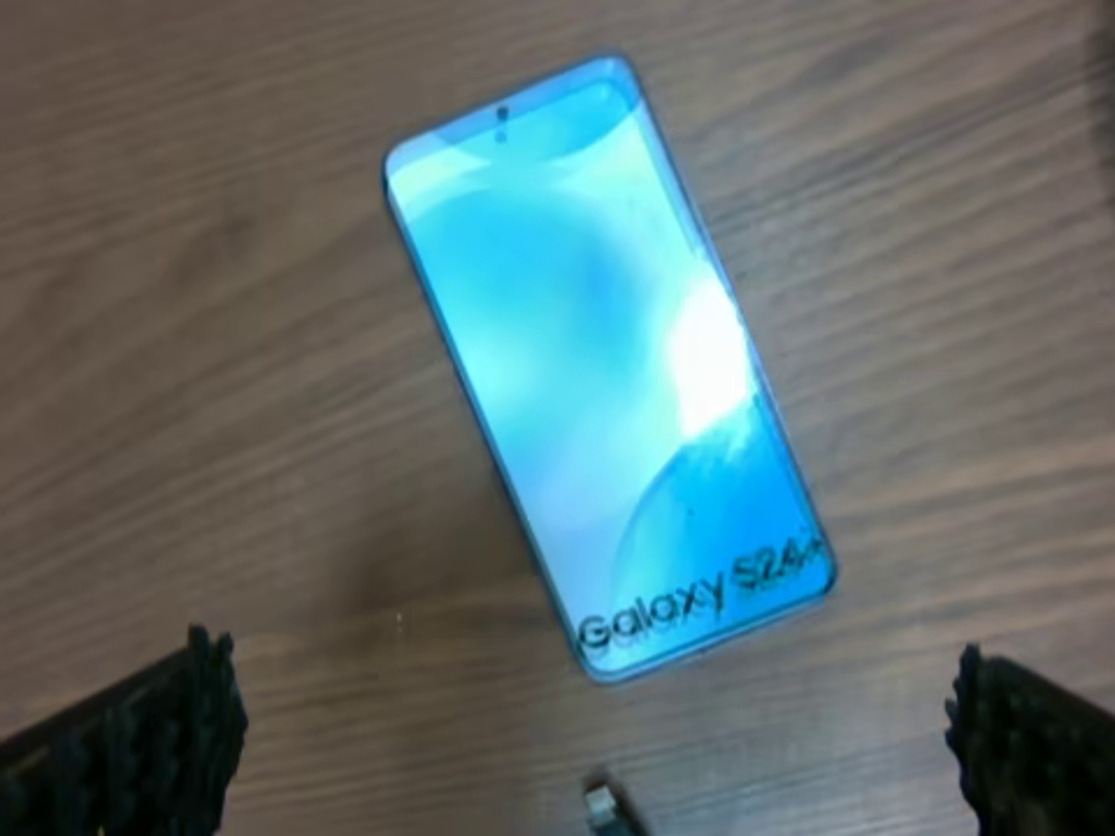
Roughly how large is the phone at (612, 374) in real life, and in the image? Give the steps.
True size: about 15.6 cm
Edge pixels: (499, 100), (721, 636)
Size in the image = sqrt((721 - 499)^2 + (636 - 100)^2) = 580 px
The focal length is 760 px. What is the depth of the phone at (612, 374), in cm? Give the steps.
Distance = focal length * true size / size in the image = 760 * 15.6 / 580 = 20.4 cm
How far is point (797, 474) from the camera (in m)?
0.202
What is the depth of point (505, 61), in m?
0.211
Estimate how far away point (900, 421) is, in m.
0.208
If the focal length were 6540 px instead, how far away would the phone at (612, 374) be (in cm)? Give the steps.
Distance = focal length * true size / size in the image = 6540 * 15.6 / 580 = 175.9 cm
